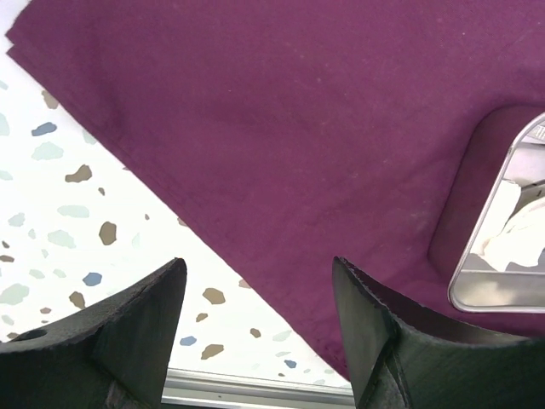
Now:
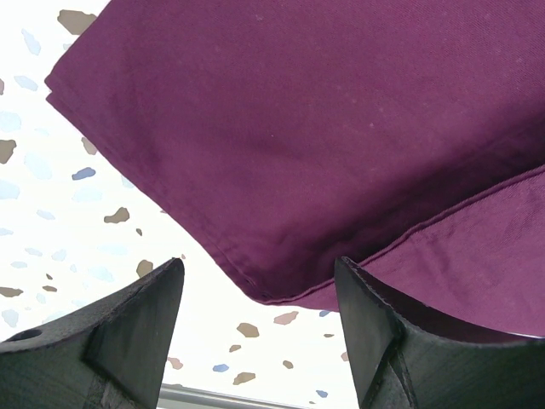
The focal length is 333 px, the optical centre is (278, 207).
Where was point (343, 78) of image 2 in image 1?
[291, 35]
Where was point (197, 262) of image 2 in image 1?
[161, 221]
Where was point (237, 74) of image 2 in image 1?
[194, 30]
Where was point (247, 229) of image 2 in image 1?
[209, 186]
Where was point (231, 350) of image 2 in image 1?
[197, 320]
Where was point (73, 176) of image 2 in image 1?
[33, 132]
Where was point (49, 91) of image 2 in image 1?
[11, 45]
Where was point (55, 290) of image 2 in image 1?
[12, 259]
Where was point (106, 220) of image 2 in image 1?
[67, 179]
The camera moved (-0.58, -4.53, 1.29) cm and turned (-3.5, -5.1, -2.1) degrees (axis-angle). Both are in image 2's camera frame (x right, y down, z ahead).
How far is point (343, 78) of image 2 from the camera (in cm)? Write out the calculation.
Match in image 1: (291, 35)
Lens distortion: small
Corrected for the turn = (291, 35) rotated by (3.5, 5.1, 2.1) degrees = (329, 8)
Disparity in y = 8 − 78 = -70 px
Pixels from centre = 8 − 207 = -199 px
Depth = (focal length × move down − pixels from centre × move ahead) / disparity = (333 × (-4.53) − (-199) × 1.29) / (-70) = (-1508.49 − (-256.71)) / (-70) = -1251.78 / (-70) = 17.9 cm
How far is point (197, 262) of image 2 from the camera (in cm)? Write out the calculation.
Match in image 1: (161, 221)
Lens distortion: small
Corrected for the turn = (161, 221) rotated by (3.5, 5.1, 2.1) degrees = (193, 197)
Disparity in y = 197 − 262 = -65 px
Pixels from centre = 197 − 207 = -10 px
Depth = (focal length × move down − pixels from centre × move ahead) / disparity = (333 × (-4.53) − (-10) × 1.29) / (-65) = (-1508.49 − (-12.9)) / (-65) = -1495.59 / (-65) = 23.0 cm
